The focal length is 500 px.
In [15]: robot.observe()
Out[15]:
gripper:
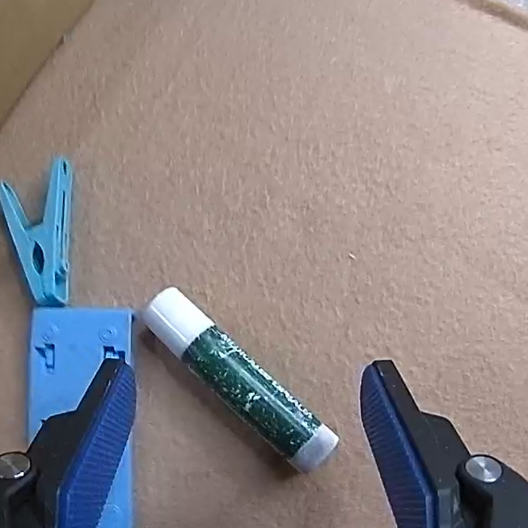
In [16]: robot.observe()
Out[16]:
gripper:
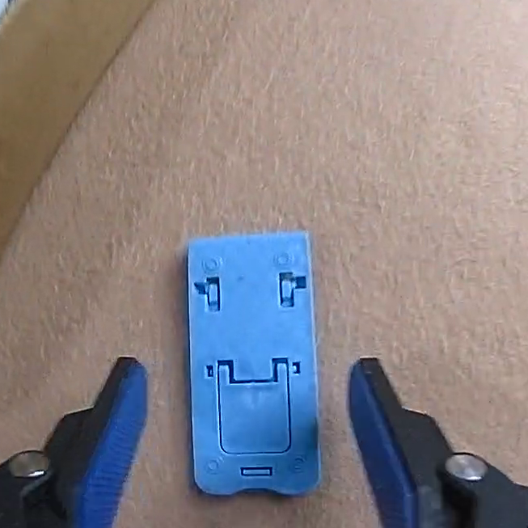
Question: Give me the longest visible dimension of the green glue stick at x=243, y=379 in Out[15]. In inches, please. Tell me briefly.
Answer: It's about 2.8 inches long.

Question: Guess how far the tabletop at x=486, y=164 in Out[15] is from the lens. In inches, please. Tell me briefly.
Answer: I'd say 6.8 inches.

